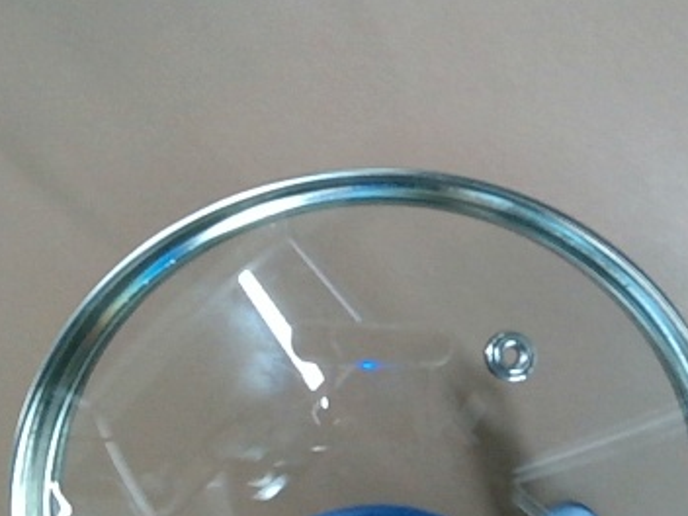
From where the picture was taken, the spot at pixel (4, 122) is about 16.5 inches away.
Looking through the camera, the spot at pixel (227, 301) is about 8.4 inches away.
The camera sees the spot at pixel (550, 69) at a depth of 15.0 inches.
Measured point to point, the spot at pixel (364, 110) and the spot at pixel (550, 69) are 3.8 inches apart.
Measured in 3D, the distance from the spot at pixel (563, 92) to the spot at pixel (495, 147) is 1.7 inches.
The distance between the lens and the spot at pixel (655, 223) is 15.7 inches.
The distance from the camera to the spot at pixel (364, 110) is 15.6 inches.
